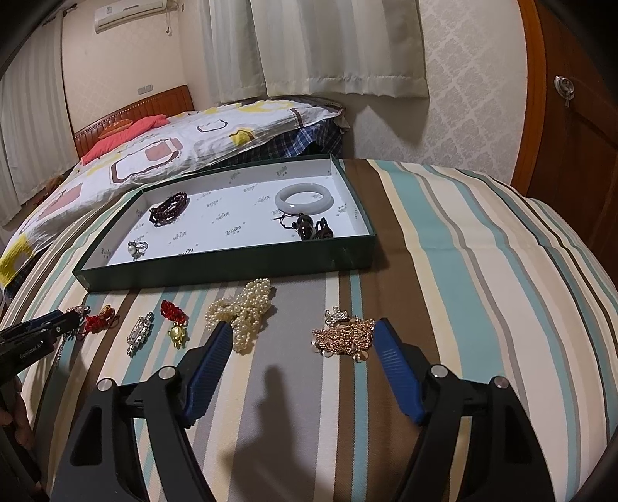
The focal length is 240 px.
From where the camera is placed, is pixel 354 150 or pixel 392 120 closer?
pixel 392 120

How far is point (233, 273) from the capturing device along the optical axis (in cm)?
19.2

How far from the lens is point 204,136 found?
678mm

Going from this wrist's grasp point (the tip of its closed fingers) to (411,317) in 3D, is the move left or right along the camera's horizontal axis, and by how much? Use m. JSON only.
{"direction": "right", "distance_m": 0.079}

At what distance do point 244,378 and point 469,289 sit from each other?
19.1cm

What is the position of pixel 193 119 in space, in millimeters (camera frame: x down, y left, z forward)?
(-821, 611, 1052)

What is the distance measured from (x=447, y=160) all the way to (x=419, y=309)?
74.5 cm

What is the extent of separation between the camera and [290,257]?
7.21 inches

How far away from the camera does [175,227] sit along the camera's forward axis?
27.8 cm

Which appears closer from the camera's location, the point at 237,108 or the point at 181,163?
the point at 181,163

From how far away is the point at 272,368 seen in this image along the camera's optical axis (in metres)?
0.140

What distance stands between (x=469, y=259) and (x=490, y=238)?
64 mm

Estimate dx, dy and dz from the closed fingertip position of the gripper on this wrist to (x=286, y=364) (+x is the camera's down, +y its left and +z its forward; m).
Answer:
(0.027, 0.010, 0.013)

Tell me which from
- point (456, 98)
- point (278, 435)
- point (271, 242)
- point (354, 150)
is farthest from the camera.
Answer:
point (354, 150)

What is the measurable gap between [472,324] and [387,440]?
0.349ft

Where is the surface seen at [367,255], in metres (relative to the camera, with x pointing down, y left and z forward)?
(-0.008, -0.054, 0.187)

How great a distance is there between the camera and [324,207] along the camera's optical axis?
26.6 cm

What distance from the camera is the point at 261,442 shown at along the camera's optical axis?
4.11 inches

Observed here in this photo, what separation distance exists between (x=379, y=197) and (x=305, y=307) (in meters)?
0.185

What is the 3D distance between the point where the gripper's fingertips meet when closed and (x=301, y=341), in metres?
0.028

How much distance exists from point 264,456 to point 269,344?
7.6 centimetres

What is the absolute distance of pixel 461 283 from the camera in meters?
0.171

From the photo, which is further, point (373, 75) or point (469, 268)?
point (373, 75)

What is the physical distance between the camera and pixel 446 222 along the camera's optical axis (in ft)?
0.773

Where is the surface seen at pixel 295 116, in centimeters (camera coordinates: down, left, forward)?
(-55.7, 2.3, 75.9)

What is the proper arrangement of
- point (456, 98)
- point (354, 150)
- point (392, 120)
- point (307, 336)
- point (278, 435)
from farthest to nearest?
point (354, 150)
point (392, 120)
point (456, 98)
point (307, 336)
point (278, 435)

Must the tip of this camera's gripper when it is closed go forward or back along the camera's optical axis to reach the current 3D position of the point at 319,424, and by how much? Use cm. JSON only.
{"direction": "back", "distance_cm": 1.8}
